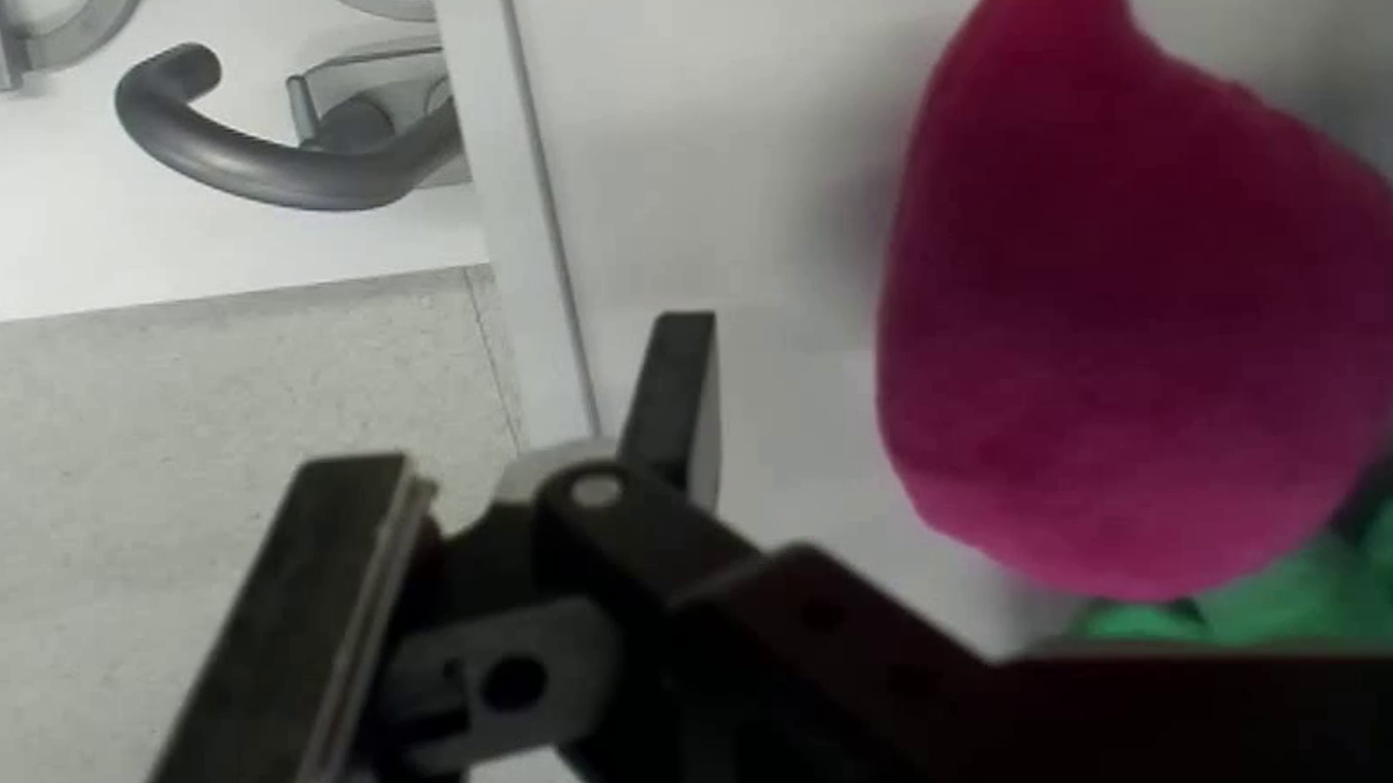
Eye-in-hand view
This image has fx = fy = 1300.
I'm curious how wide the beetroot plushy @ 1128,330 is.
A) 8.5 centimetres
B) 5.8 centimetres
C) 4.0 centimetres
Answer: B
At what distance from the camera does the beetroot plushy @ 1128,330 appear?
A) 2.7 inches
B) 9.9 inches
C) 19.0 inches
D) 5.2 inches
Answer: D
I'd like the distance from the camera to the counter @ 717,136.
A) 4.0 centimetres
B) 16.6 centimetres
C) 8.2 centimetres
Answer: B
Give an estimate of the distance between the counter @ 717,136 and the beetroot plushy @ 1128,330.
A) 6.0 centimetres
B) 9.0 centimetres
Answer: A
